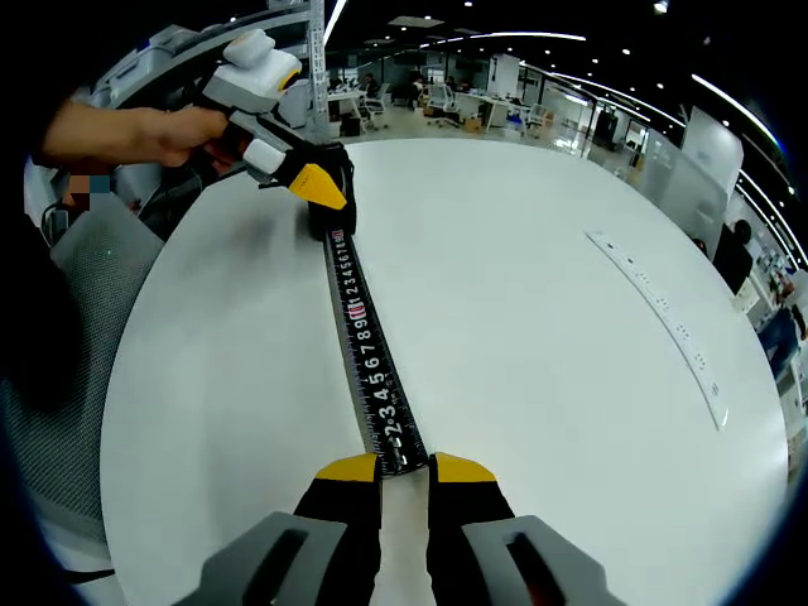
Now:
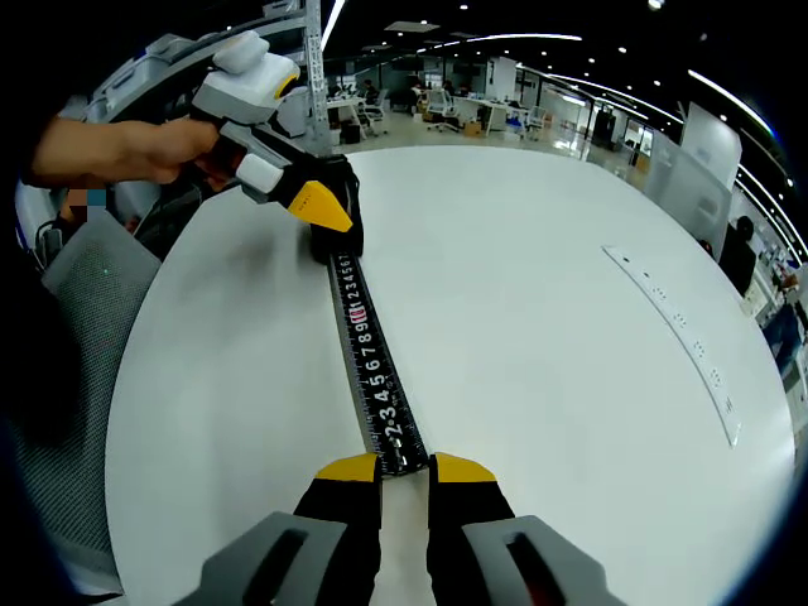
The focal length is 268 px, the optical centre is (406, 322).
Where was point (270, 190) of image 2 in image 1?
[274, 171]
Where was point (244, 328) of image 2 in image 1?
[243, 300]
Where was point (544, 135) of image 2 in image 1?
[545, 133]
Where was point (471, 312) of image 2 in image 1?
[458, 287]
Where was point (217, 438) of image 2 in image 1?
[212, 400]
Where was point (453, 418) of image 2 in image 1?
[437, 381]
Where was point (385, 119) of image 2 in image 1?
[386, 112]
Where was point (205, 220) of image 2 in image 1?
[206, 204]
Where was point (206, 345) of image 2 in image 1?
[206, 315]
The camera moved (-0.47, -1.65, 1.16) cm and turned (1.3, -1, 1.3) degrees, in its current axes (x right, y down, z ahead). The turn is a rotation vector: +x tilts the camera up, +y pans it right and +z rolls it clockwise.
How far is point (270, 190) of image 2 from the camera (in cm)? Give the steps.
In image 1: (274, 171)
Lens distortion: too large to triangulate
Estimated depth ≈ 16.2 cm
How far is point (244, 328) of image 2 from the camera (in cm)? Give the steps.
In image 1: (243, 300)
Lens distortion: too large to triangulate
Estimated depth ≈ 18.4 cm
